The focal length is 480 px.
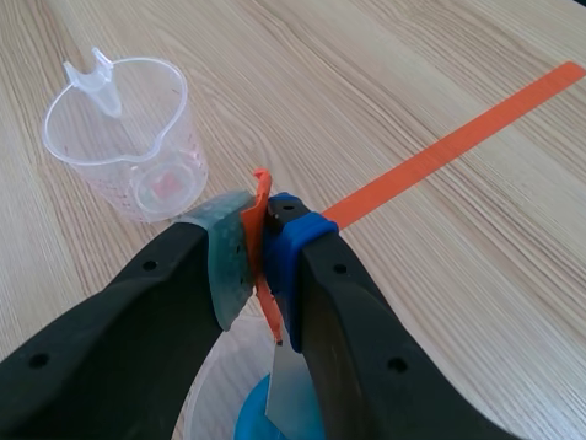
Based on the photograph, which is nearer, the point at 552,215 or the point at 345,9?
the point at 552,215

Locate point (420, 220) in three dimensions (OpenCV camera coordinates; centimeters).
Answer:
(8.5, 0.0, 32.0)

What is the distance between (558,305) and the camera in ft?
0.91

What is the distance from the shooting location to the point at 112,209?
0.36 metres

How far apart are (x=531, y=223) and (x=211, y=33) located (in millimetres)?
327

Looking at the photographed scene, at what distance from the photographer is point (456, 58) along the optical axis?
389mm

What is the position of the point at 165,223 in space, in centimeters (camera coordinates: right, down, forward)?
(-9.3, 0.2, 35.2)

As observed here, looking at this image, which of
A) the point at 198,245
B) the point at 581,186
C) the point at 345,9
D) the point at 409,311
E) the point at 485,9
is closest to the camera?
the point at 198,245

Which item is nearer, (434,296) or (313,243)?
(313,243)

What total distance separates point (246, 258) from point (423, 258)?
0.21 metres

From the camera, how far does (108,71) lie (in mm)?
326

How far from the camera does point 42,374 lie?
0.211 feet

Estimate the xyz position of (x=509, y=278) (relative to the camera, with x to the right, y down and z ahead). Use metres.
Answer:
(0.132, 0.036, 0.291)

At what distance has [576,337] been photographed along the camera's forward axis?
268mm

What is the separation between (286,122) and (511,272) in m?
0.20

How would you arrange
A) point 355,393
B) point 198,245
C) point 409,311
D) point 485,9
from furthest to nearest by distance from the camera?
point 485,9, point 409,311, point 198,245, point 355,393

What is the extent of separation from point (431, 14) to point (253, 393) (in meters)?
0.35

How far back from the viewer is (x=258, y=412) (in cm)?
25.0

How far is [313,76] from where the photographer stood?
0.40 meters

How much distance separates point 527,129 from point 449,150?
6.0 centimetres

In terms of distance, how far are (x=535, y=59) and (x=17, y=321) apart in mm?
431

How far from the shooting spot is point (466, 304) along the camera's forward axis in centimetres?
28.8

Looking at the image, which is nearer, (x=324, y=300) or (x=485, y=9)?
(x=324, y=300)
